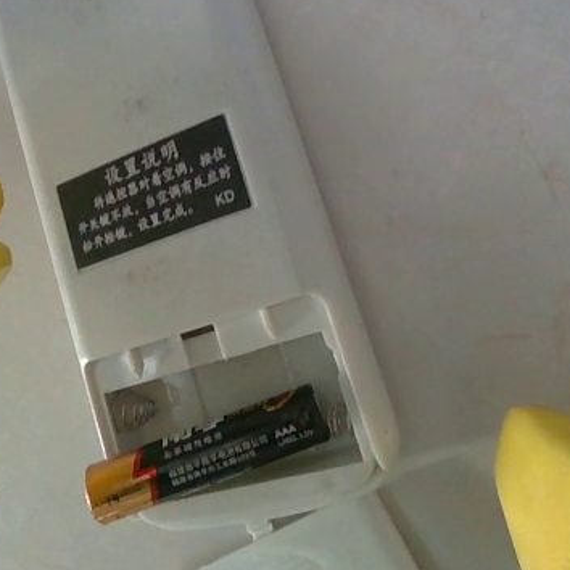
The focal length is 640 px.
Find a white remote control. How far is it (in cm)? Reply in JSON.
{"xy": [137, 65], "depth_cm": 11.8}
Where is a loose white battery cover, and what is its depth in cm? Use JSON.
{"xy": [282, 569], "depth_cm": 11.8}
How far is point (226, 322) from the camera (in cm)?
11.1
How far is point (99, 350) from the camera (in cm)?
11.9
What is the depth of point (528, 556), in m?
0.085
